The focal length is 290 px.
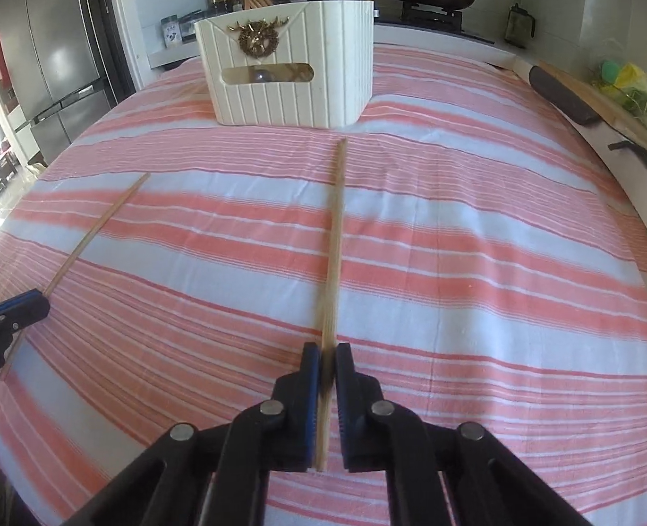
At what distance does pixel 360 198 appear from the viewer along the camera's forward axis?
19.0 cm

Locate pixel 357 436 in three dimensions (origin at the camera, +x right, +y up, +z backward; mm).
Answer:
(9, -47, -69)

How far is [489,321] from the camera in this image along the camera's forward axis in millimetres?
129

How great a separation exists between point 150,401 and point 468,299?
0.557 feet

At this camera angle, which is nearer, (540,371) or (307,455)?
(307,455)

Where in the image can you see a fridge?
(61, 50)

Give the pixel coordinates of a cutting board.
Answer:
(614, 107)

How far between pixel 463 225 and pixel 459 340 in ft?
0.26

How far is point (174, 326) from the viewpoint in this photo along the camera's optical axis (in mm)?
136

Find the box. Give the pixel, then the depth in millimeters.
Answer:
(293, 64), 209 millimeters

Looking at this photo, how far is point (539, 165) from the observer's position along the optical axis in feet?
0.72

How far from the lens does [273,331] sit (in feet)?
0.44

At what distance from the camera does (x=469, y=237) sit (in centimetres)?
16.4

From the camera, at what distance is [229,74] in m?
0.23

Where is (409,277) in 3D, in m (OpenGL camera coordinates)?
(0.046, -0.008, -0.151)

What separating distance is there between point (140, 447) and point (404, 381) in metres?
0.13

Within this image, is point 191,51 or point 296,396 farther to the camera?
point 191,51

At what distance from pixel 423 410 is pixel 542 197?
0.664 feet

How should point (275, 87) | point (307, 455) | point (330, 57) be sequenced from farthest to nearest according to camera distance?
point (275, 87)
point (330, 57)
point (307, 455)

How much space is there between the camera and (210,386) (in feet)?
0.39
